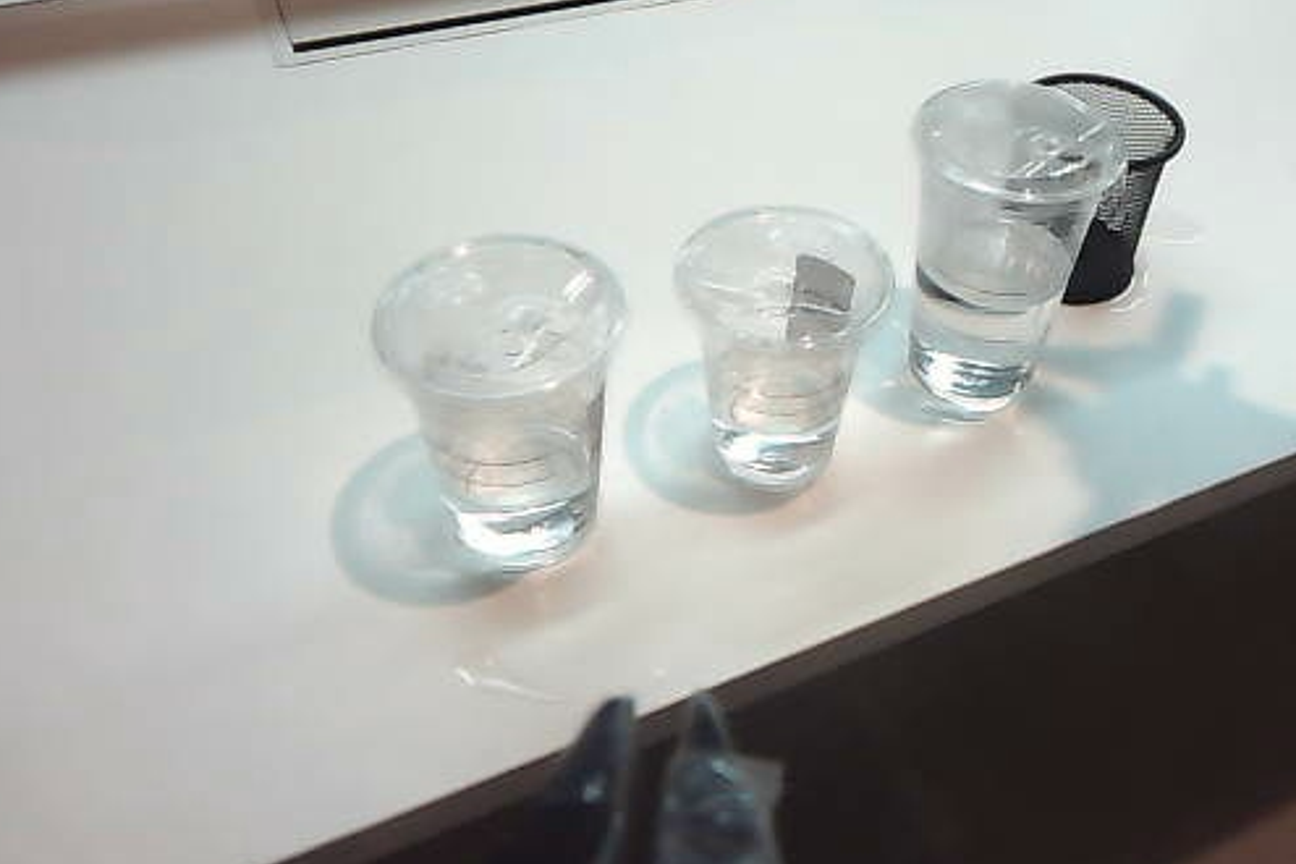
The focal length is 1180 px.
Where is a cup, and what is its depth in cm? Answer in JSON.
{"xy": [496, 331], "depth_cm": 45.7}
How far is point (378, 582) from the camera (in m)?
0.510
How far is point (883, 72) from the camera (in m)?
0.860
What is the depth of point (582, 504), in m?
0.515
